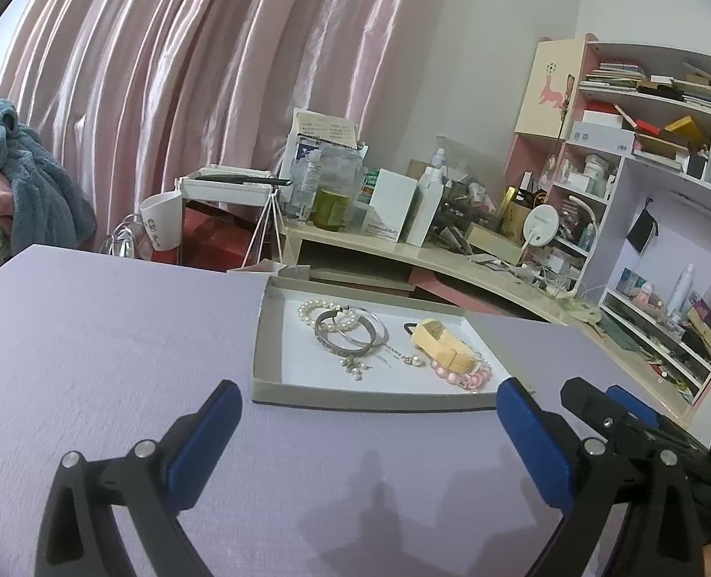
**Question:** distance from the spot at pixel (406, 512) to the spot at pixel (140, 395) (cm)? Number only.
**Answer:** 21.8

**Question:** Camera distance of the spot at pixel (225, 342) (cm)? Number only.
**Answer:** 28.5

**Question:** What depth would a depth sensor at the camera report for the spot at pixel (406, 512) (cm)? Number only.
**Answer:** 17.0

**Question:** What's the distance to the spot at pixel (140, 395) from the camera position (cm)? Number only.
**Answer:** 19.1

**Question:** how much further is the spot at pixel (432, 424) than the spot at pixel (118, 390) from the cam
Measure in cm. Number only.
**Answer:** 7.2

**Question:** Work out how far the spot at pixel (422, 443) is from the camera's viewpoint. Measure in cm. Number only.
**Answer:** 23.3

